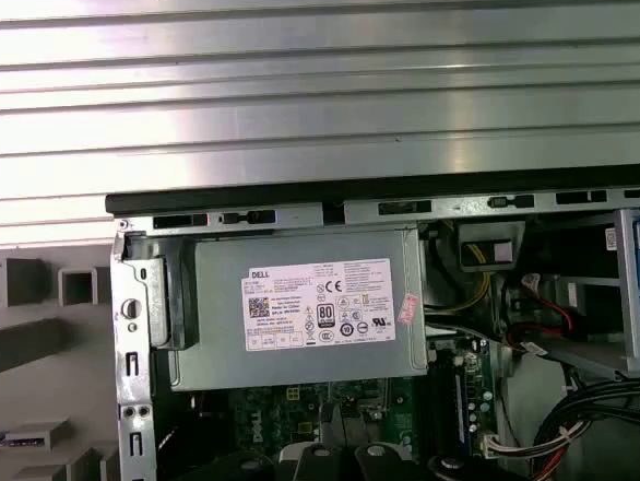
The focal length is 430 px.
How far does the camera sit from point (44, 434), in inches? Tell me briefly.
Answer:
Roughly 13.3 in from the viewpoint.
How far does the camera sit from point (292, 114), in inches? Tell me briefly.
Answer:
Roughly 15.4 in from the viewpoint.
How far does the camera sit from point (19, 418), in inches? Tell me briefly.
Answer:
Roughly 14.2 in from the viewpoint.
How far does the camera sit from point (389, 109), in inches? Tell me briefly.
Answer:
Roughly 15.5 in from the viewpoint.
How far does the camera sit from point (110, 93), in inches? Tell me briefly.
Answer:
Roughly 15.2 in from the viewpoint.
